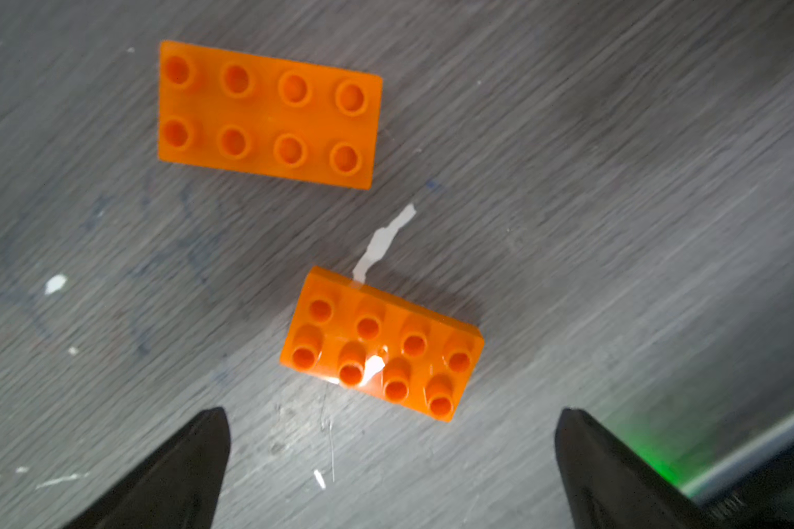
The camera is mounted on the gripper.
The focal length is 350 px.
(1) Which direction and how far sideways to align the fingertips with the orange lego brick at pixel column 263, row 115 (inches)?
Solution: Left by 1.6 inches
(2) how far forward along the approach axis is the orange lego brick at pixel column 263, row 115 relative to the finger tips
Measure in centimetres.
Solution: Approx. 3.7 centimetres
